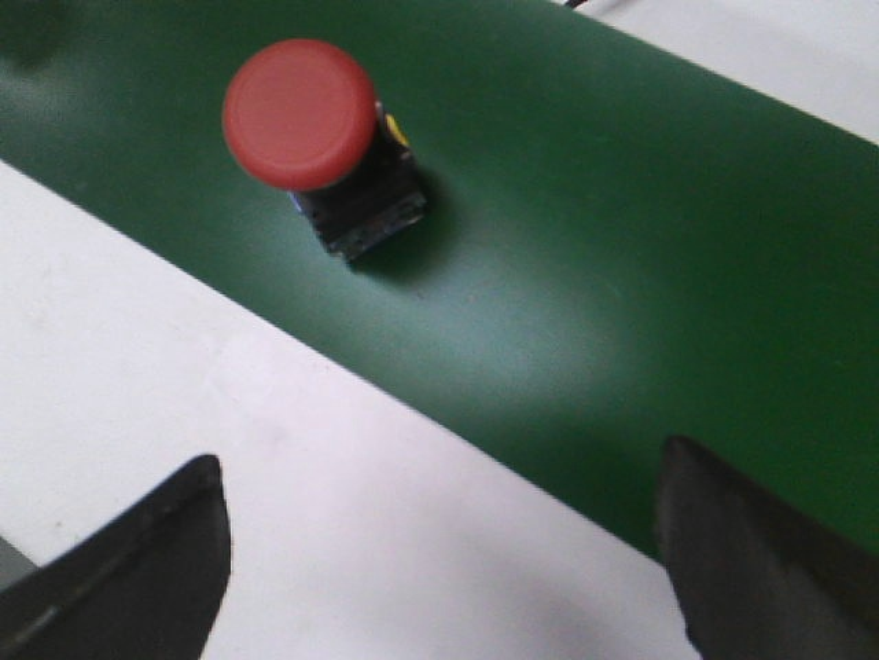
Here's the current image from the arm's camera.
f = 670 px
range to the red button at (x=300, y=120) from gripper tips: 0.090 metres
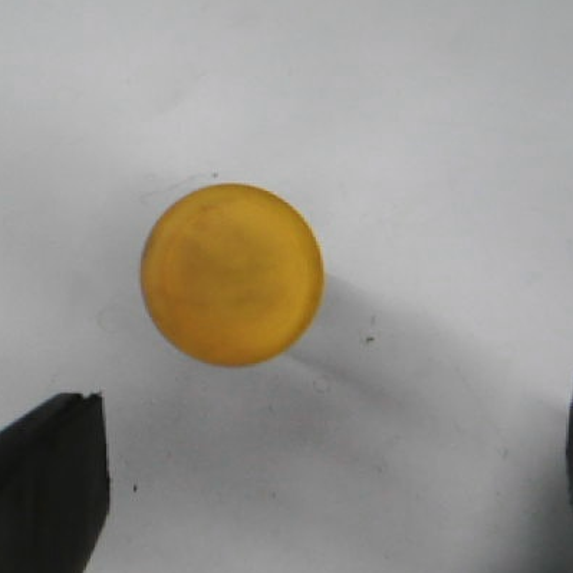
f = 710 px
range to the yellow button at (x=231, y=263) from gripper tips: 0.052 metres
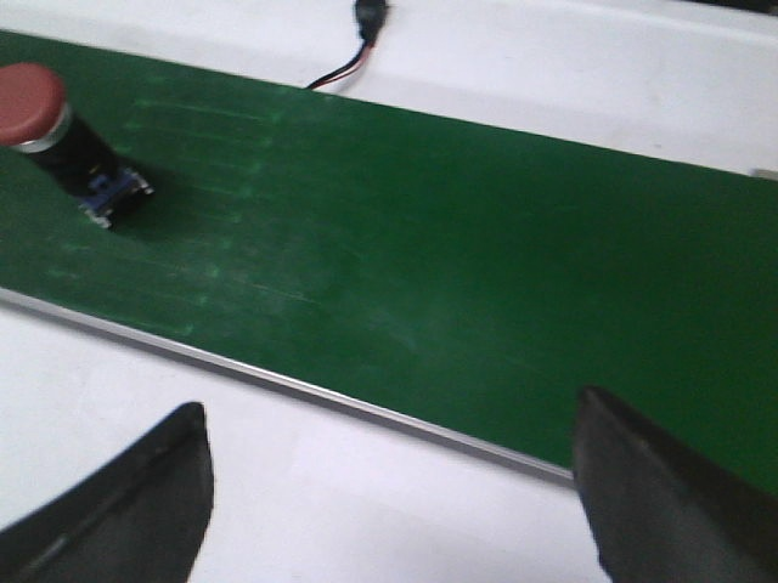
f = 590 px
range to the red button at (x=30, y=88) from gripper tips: 0.205 metres
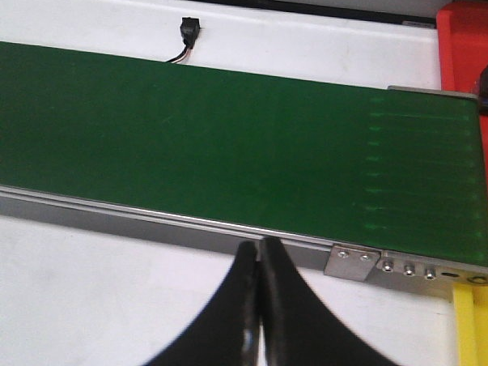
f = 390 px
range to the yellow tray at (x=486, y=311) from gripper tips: 0.281 metres
